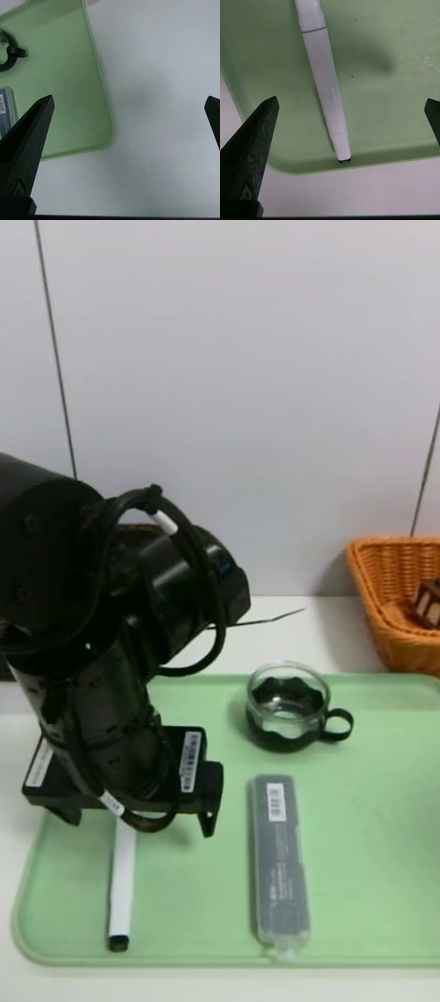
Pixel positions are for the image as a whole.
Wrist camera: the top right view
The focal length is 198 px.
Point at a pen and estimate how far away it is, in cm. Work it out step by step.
Pixel: (322, 70)
Endpoints: (315, 82), (336, 77)
Apparent size = sqrt((336 - 315)^2 + (82 - 77)^2) = 22 px
True size: about 1.5 cm
Depth = focal length * true size / apparent size = 198 * 1.5 / 22 = 13.5 cm
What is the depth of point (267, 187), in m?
0.215
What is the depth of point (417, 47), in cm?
14.3
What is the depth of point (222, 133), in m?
0.175
